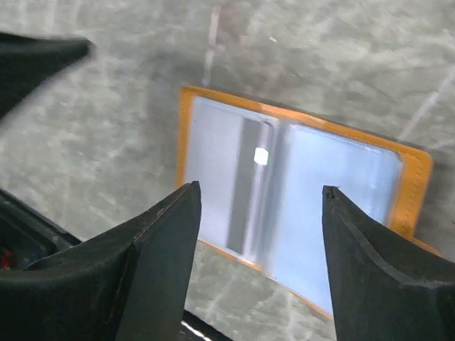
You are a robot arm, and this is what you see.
the card holder at column 262, row 153 offset from the fingertips along pointing direction (centimeters):
5.8
